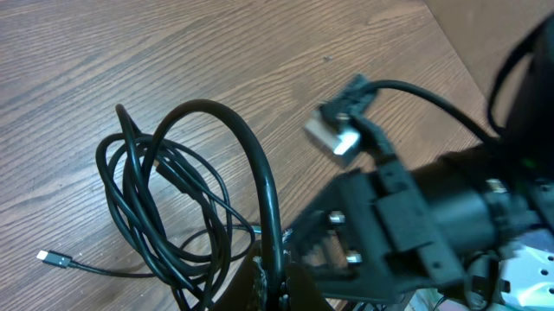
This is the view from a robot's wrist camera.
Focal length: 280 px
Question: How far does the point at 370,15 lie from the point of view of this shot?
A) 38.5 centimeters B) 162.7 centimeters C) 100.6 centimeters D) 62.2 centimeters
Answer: D) 62.2 centimeters

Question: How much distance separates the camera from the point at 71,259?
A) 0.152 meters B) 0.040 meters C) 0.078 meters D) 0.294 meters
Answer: D) 0.294 meters

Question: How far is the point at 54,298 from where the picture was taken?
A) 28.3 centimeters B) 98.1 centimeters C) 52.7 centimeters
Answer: A) 28.3 centimeters

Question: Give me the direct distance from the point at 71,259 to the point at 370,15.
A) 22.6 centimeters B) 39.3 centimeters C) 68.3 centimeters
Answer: C) 68.3 centimeters

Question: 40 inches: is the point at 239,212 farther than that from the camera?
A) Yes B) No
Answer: B) No

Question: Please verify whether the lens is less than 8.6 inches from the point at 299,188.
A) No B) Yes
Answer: A) No

